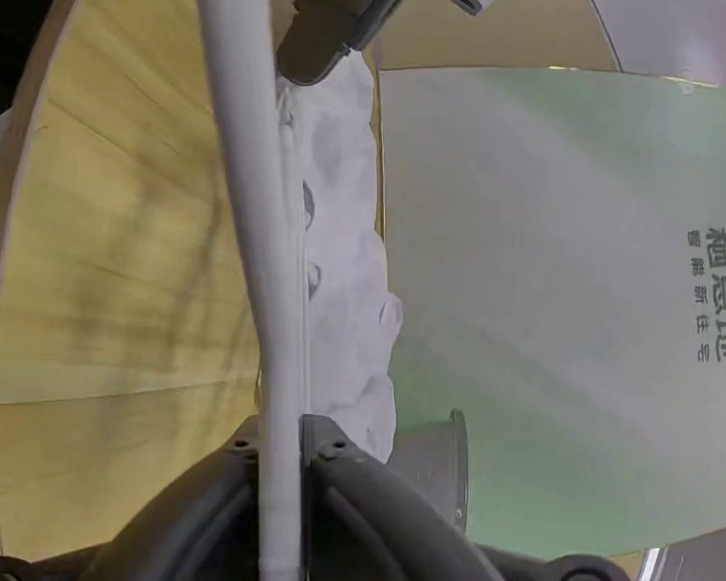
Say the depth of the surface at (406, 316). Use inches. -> In camera coordinates, the surface at (406, 316) has a depth of 32.6 in.
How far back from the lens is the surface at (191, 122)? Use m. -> The depth of the surface at (191, 122) is 0.144 m.
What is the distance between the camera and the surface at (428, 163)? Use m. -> From the viewpoint of this photo, the surface at (428, 163) is 0.867 m away.
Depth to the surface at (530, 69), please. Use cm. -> The camera is separated from the surface at (530, 69) by 87.3 cm.
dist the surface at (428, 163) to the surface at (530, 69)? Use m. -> Measured point to point, the surface at (428, 163) and the surface at (530, 69) are 0.382 m apart.
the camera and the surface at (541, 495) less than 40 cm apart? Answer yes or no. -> no
